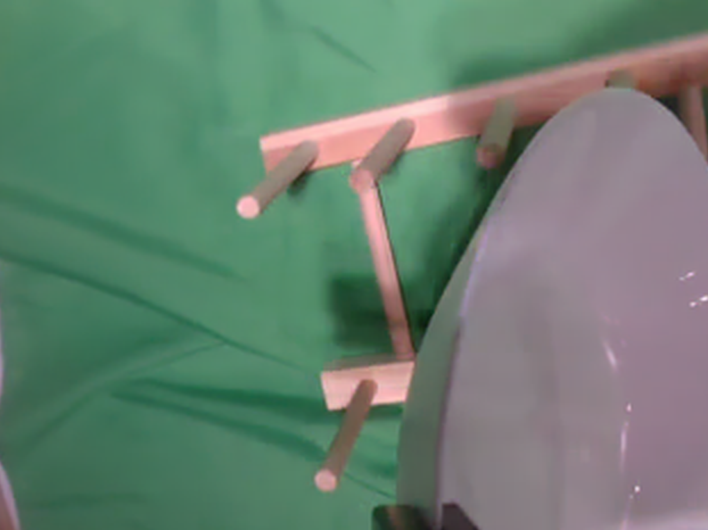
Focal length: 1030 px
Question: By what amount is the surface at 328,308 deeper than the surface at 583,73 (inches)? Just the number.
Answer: 2.5

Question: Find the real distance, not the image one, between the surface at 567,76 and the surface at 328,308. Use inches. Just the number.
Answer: 5.8

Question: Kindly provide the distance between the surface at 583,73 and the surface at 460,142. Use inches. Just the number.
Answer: 2.3

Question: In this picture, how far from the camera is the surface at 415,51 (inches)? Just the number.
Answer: 17.3

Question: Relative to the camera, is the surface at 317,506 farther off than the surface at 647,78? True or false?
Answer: true

